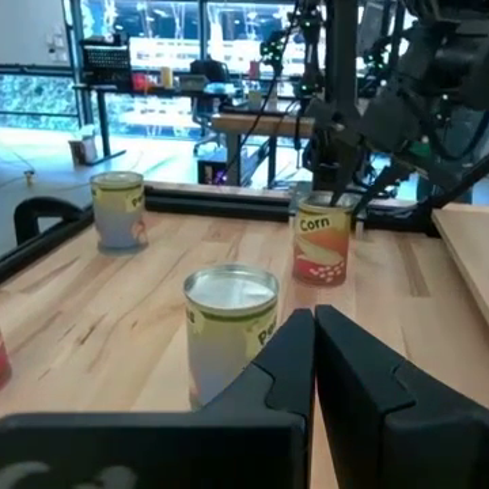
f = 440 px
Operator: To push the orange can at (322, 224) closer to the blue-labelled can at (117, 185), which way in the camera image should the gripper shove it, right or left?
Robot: left
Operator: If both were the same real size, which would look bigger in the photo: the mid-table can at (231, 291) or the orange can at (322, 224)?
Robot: the mid-table can
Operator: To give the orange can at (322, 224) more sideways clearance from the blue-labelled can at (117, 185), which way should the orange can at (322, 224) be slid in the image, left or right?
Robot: right
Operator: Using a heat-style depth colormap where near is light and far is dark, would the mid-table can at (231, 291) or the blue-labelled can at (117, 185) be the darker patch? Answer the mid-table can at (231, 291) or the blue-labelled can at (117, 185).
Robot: the blue-labelled can
